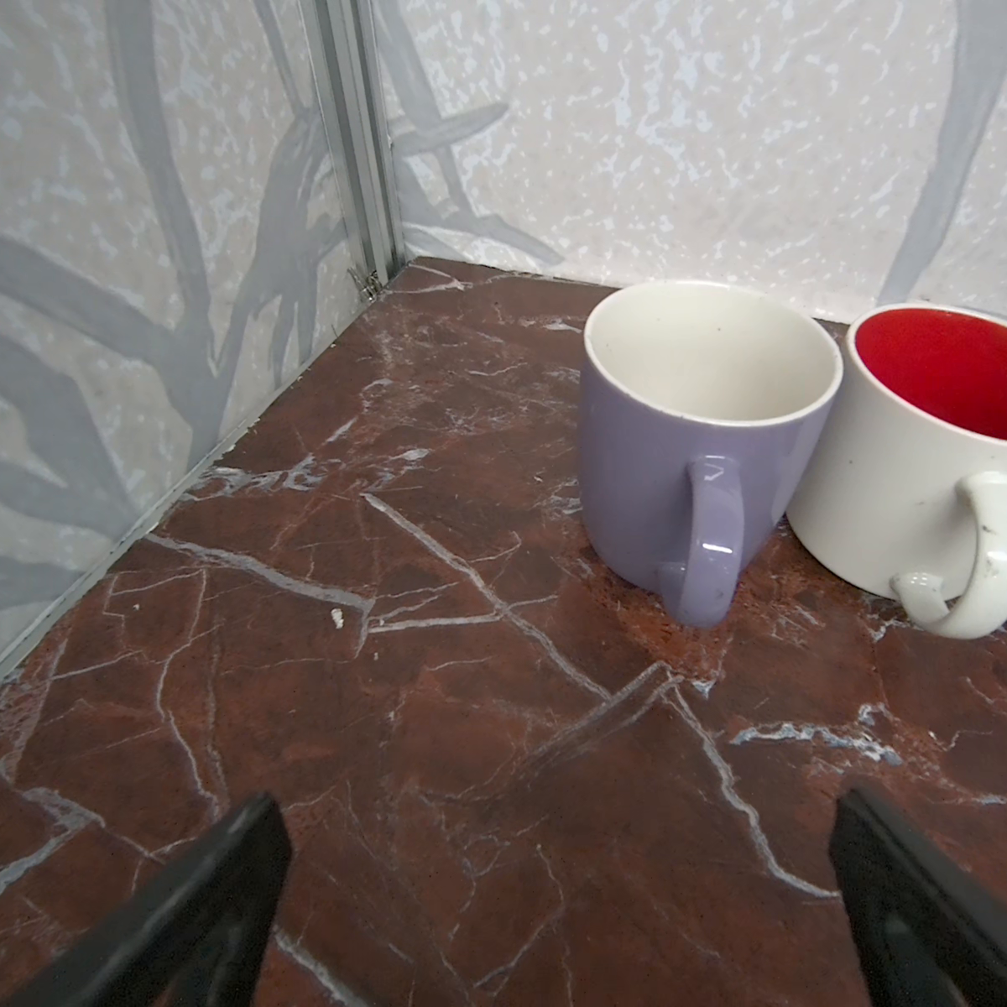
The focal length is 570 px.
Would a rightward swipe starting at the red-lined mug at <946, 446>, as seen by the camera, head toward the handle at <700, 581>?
No
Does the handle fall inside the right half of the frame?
Yes
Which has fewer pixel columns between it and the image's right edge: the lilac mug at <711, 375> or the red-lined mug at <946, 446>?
The red-lined mug
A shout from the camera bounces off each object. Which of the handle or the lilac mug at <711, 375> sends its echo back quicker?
The handle
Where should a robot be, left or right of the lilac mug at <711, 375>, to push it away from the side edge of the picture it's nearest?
Right
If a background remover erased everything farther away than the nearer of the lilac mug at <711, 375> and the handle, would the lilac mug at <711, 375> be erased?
Yes
